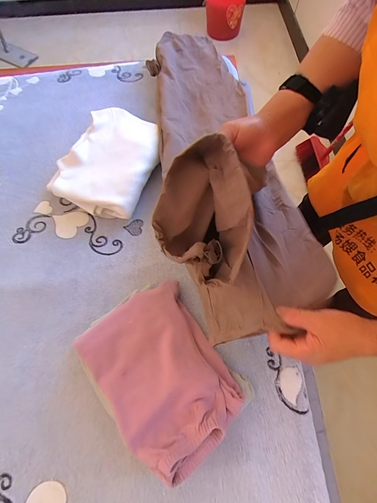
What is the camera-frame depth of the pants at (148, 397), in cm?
45.7
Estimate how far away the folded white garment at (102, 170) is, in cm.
65.5
